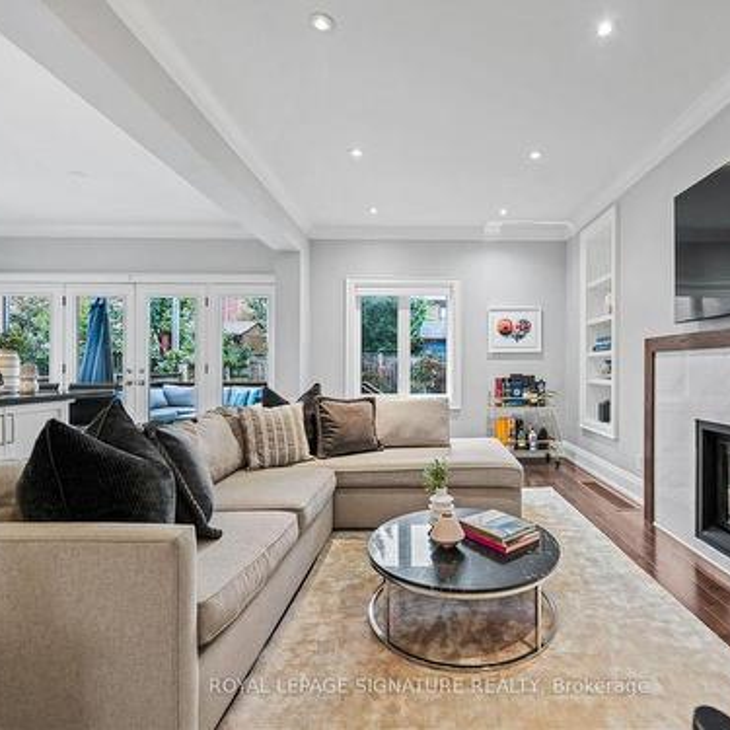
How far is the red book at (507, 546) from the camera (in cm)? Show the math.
Edge pixels: (465, 537), (539, 541)
True size ≈ 31.1 cm
Apparent size = √((539 − 465)² + (541 − 537)²) = 74 px
Focal length ≈ 470 px
Depth = focal length × true size / apparent size = 470 × 31.1 / 74 = 197.5 cm
